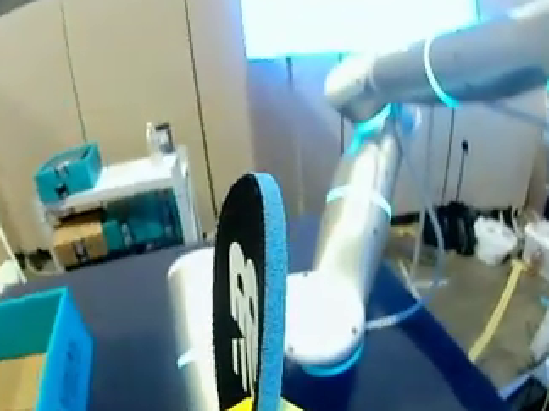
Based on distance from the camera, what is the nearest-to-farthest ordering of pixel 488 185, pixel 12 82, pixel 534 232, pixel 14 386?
pixel 14 386
pixel 12 82
pixel 534 232
pixel 488 185

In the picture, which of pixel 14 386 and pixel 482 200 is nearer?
pixel 14 386

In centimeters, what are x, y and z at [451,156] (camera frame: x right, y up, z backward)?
(120.6, 37.4, -224.2)

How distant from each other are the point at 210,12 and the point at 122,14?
1.622ft

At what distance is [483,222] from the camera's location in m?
2.11

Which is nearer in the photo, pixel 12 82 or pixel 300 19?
pixel 300 19

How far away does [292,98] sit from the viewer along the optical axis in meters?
1.93

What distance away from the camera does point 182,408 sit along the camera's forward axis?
0.47 metres

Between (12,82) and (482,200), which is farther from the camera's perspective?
(482,200)

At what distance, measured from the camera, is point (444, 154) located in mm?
2233

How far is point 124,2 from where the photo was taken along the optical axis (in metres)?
1.65

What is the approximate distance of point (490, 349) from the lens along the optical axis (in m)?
1.38

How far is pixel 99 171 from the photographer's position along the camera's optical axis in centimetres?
172.4

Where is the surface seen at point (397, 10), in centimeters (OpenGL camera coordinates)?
(48.8, 80.5, -123.8)

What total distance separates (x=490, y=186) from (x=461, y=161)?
36.3 cm

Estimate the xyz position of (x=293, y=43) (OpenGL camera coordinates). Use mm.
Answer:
(90, 744, -1512)

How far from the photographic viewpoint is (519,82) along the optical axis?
11.73 inches

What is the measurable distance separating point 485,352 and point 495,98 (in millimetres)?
1490

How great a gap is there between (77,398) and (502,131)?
2743mm

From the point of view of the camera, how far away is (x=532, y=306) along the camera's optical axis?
63.08 inches

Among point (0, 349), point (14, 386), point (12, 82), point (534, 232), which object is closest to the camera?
point (14, 386)

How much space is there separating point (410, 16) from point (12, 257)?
2231 mm

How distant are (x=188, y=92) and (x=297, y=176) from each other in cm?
80.9
